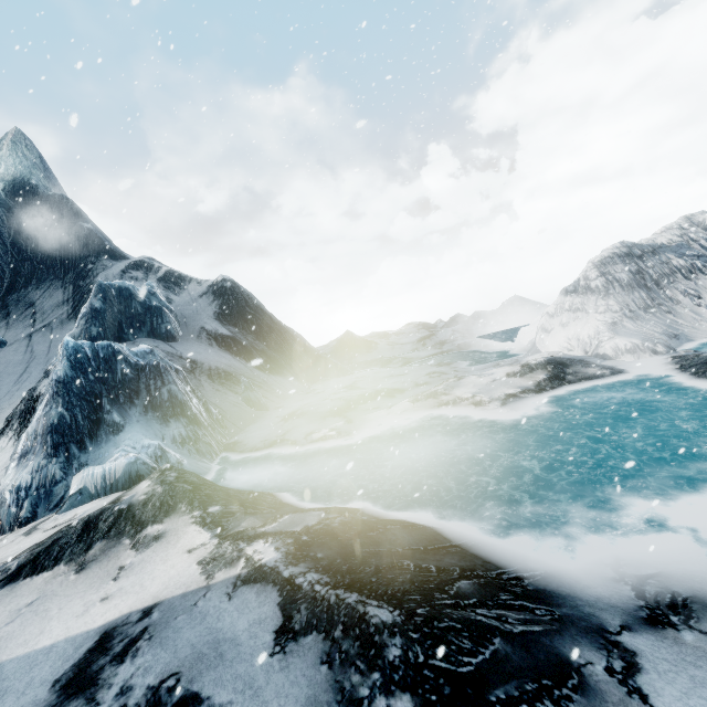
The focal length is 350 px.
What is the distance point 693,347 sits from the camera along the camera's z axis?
14312 millimetres

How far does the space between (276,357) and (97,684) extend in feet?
75.1

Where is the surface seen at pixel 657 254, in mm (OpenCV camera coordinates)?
(16640, -5406, 19328)

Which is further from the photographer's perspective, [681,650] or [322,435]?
[322,435]

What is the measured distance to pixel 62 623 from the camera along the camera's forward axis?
520cm

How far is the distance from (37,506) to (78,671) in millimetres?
9091

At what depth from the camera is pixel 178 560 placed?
229 inches

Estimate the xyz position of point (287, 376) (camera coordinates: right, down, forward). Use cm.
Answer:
(-463, 160, 2492)

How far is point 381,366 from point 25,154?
46.1m

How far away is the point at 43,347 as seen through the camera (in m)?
23.9

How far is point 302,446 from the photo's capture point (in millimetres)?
12797

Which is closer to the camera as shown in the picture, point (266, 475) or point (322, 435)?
point (266, 475)

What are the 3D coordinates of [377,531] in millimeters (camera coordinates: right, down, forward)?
(383, 2878, 5703)

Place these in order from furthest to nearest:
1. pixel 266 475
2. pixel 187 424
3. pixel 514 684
pixel 187 424, pixel 266 475, pixel 514 684

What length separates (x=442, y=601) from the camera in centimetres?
371

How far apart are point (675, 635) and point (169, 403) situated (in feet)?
52.2

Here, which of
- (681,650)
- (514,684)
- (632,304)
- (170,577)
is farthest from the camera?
(632,304)

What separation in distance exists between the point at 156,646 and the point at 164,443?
418 inches

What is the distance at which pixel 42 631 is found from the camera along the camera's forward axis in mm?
5148

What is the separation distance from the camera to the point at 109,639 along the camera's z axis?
14.7 ft

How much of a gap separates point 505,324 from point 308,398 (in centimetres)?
3116

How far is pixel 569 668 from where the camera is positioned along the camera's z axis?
310cm
